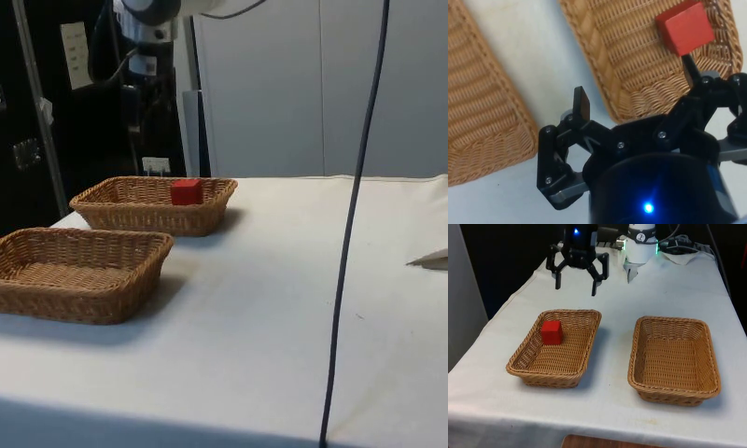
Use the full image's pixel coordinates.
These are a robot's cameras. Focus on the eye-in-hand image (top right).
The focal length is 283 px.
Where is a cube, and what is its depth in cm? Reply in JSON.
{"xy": [685, 28], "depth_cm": 34.9}
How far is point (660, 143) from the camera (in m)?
0.13
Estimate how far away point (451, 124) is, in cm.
45.4
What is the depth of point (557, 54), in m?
0.42
